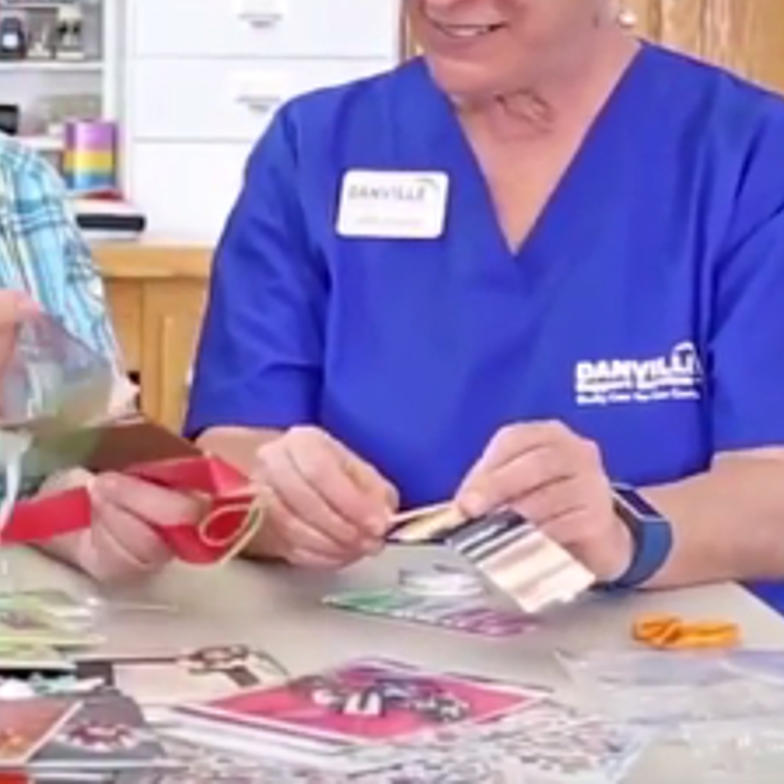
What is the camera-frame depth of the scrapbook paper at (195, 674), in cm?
117.6
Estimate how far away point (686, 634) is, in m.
1.273
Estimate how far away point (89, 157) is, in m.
3.441
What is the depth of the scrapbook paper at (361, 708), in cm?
112.0
